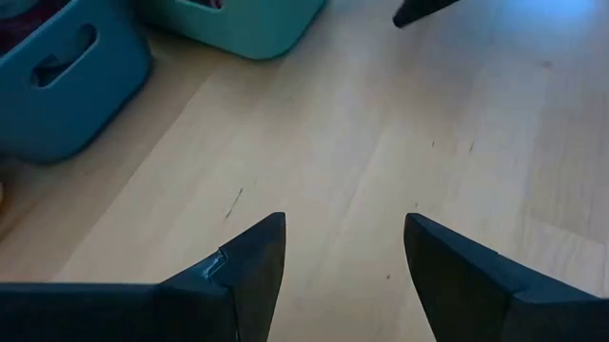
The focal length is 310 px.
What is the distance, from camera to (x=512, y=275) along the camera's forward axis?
0.062m

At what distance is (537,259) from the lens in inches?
6.77

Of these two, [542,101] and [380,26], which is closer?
[542,101]

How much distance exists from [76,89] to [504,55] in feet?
0.995

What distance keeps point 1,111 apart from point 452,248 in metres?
0.224

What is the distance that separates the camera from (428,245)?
0.084 meters

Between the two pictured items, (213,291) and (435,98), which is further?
(435,98)

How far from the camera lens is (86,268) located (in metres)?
0.182

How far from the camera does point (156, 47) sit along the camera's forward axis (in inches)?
10.10

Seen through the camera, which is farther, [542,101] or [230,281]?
[542,101]

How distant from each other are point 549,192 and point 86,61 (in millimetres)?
297

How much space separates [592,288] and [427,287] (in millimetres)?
147

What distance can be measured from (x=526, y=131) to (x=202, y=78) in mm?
238

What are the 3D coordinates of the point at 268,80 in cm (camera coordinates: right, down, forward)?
(-2.9, -7.2, 23.6)

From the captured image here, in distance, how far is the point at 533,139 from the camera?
0.204 m

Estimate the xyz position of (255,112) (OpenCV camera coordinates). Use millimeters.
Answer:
(-38, -45, 224)

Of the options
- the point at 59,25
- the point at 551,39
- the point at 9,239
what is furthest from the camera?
the point at 551,39

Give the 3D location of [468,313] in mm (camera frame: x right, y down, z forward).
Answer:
(35, 30, 67)

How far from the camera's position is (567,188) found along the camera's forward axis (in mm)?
189

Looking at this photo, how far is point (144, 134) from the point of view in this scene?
8.69 inches

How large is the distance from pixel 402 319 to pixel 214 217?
12.3 cm

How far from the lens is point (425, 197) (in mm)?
191

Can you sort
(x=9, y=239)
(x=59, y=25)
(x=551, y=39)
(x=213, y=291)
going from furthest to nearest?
(x=551, y=39)
(x=9, y=239)
(x=59, y=25)
(x=213, y=291)
